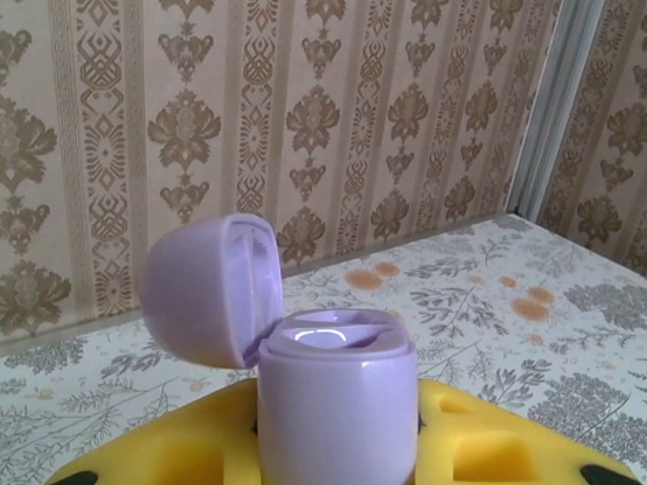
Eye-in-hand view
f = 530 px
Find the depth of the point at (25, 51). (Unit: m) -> 0.374 m.
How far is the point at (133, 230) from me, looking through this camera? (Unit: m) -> 0.488 m.
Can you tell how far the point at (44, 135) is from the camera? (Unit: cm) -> 40.7 cm.
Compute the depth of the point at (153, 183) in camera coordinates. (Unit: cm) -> 48.0 cm.
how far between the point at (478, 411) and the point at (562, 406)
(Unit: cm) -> 42.6 cm.
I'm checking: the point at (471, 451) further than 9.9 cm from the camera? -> No.
